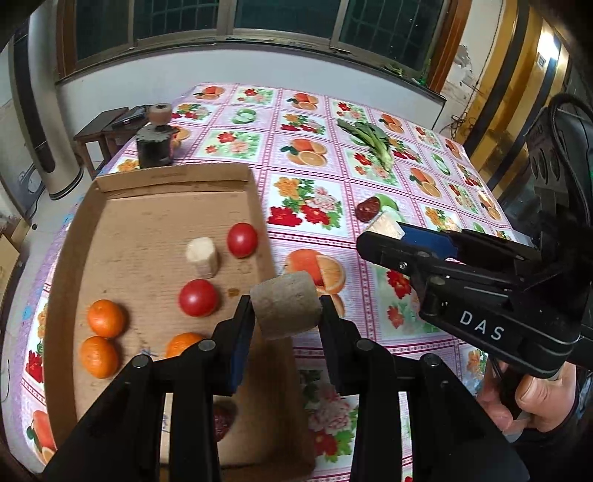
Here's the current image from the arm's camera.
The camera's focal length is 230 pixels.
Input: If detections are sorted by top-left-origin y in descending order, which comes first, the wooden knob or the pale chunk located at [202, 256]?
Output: the pale chunk
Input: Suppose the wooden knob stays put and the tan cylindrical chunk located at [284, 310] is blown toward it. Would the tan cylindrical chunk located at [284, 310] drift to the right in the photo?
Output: no
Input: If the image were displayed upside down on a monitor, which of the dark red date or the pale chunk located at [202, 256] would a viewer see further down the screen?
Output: the pale chunk
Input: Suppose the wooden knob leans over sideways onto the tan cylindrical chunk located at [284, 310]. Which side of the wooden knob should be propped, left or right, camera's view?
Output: right
